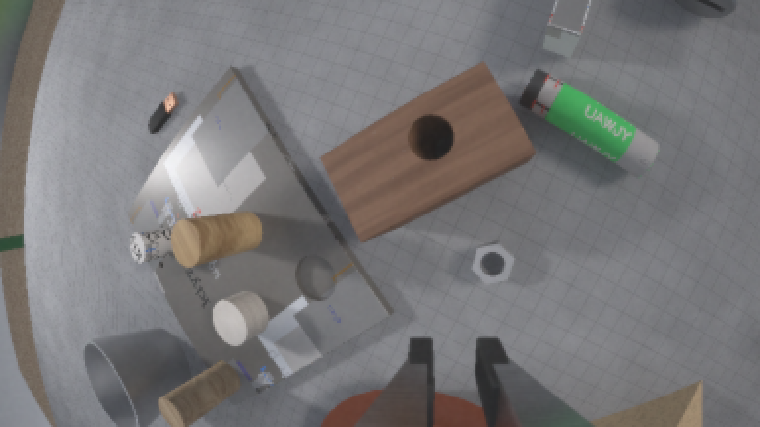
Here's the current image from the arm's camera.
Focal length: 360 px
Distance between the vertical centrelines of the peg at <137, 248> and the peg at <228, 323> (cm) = 9.6
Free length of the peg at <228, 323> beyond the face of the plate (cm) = 2.3
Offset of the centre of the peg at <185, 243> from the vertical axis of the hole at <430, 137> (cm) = 13.6
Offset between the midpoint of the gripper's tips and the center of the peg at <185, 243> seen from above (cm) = 14.5
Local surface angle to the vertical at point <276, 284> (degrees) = 90
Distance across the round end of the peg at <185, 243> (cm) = 2.5
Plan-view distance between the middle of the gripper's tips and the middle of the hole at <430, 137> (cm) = 7.5
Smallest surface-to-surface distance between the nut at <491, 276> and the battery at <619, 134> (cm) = 6.4
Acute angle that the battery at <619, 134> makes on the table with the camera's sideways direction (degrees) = 29
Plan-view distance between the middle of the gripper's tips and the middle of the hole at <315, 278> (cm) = 9.2
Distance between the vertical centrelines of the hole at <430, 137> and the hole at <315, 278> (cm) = 10.6
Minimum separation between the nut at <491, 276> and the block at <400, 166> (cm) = 2.7
